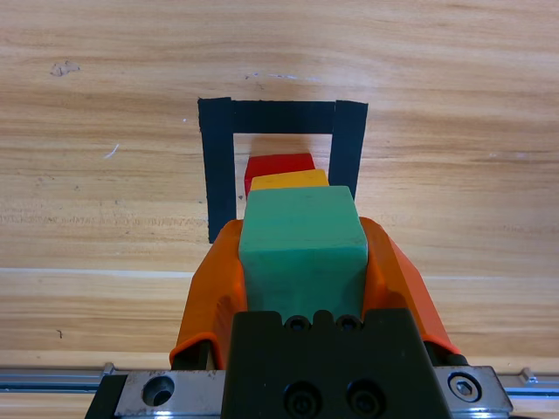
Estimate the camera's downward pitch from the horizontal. 63 degrees
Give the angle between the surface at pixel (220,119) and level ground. 0 degrees
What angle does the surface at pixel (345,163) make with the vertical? 90 degrees
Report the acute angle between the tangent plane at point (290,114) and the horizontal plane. 1 degree
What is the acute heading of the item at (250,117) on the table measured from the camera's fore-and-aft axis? 89 degrees
